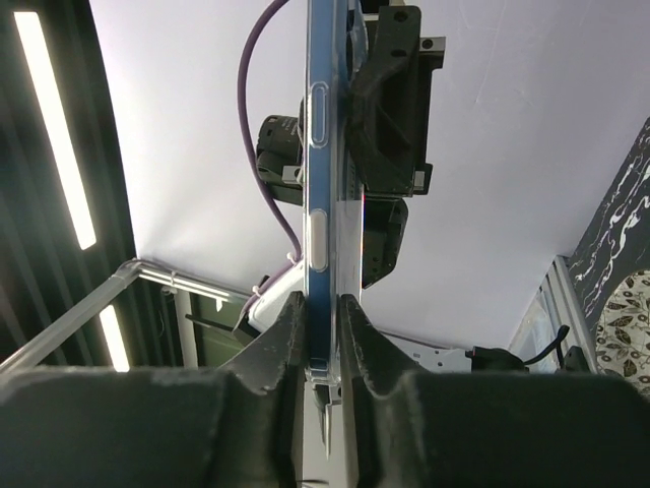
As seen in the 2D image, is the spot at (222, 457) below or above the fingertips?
Below.
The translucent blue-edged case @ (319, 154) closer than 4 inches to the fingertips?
Yes.
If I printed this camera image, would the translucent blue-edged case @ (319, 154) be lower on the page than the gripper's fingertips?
No.
